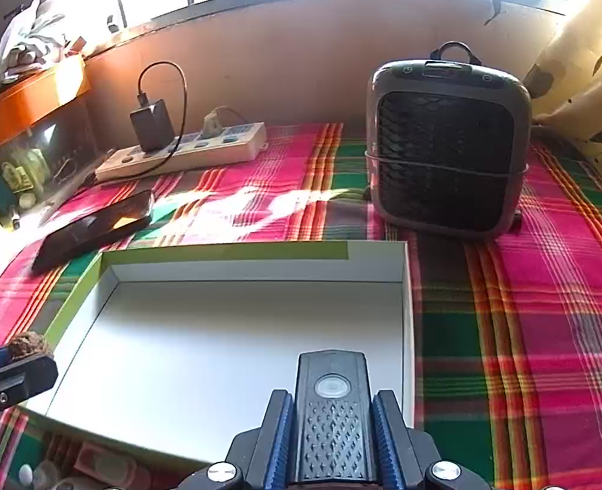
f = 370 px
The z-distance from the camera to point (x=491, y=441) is 5.8 inches.
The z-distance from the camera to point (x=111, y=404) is 7.8 inches.
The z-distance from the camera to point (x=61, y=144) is 21.5 inches.
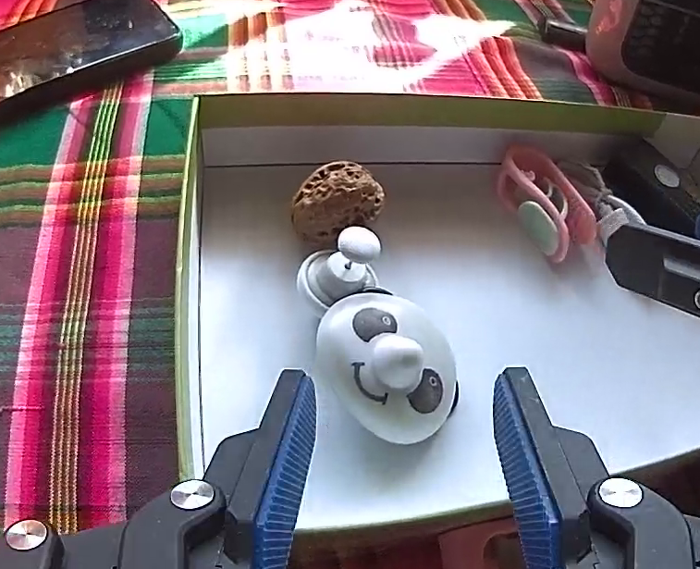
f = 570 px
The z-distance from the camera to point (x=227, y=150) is 8.2 inches.
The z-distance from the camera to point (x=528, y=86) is 10.9 inches.
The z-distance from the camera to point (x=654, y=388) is 7.1 inches.
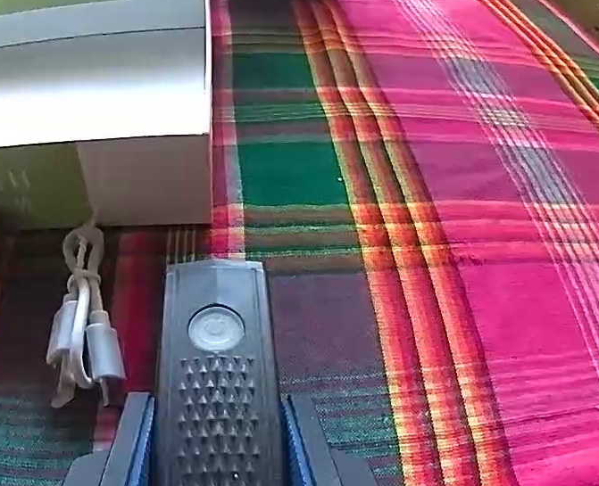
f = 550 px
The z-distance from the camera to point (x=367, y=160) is 8.0 inches.
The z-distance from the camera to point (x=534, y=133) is 9.1 inches.
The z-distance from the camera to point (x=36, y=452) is 4.6 inches.
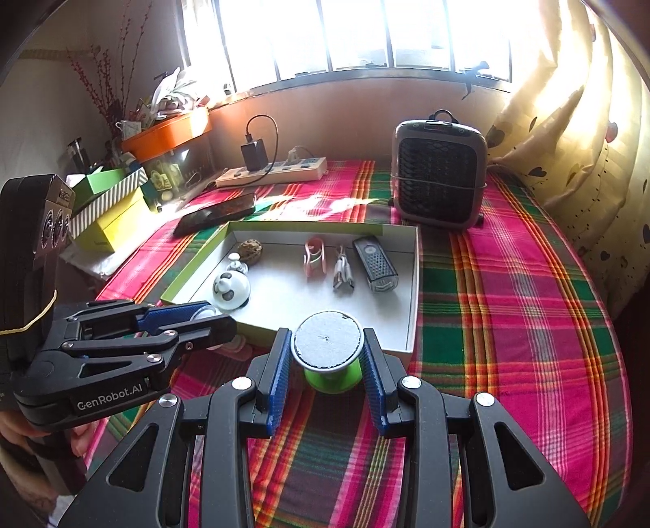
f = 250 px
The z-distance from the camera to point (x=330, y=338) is 4.3 inches.
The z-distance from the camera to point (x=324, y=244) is 11.4 inches.
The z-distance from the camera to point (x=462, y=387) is 6.0 inches.
